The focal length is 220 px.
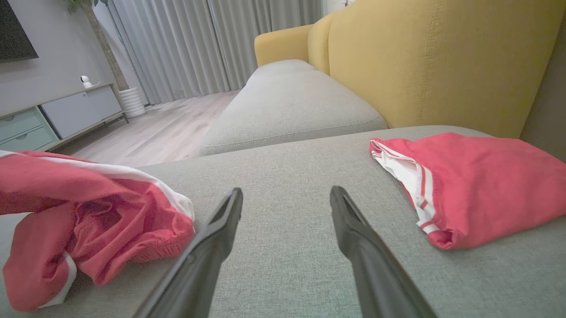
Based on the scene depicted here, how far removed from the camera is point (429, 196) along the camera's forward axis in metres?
0.20

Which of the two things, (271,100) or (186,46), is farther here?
(186,46)

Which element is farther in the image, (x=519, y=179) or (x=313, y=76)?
(x=313, y=76)

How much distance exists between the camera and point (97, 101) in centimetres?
228.4

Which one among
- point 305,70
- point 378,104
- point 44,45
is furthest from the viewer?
point 44,45

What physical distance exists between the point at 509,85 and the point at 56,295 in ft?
2.69

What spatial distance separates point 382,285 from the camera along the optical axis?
0.06 metres

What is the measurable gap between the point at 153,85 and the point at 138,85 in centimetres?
23.2

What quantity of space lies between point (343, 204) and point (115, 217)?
221 millimetres

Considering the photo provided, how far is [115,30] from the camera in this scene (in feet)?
9.98

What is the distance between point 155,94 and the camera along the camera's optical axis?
360.6cm

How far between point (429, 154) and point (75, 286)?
1.338ft

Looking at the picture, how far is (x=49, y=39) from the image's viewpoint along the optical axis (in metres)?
2.09

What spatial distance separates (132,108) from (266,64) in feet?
6.37

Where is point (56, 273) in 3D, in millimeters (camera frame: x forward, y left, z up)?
(173, 191, -81)

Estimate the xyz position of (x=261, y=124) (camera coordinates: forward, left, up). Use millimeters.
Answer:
(631, 65, 154)

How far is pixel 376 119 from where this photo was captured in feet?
1.97

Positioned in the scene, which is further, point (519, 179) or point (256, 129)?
point (256, 129)

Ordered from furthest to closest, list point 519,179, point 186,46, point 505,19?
point 186,46
point 505,19
point 519,179

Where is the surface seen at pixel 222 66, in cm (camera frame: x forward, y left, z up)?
(339.3, 96.2, 174.6)

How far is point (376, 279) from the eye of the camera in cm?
6.4

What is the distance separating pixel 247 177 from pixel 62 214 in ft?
0.65

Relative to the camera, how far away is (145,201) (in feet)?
0.70
